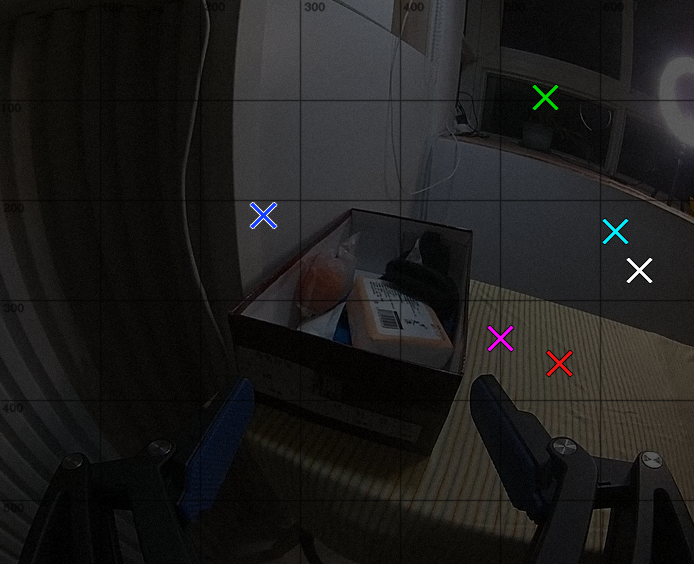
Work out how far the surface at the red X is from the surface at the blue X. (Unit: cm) 39.2
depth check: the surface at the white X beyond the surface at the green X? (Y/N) N
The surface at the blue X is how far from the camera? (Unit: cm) 32.1
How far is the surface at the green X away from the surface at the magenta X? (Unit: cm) 132.7
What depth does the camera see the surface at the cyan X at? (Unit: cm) 63.8
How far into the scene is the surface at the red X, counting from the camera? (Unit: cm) 35.7
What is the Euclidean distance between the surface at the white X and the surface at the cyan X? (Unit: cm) 13.7
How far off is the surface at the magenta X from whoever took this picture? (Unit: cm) 40.4
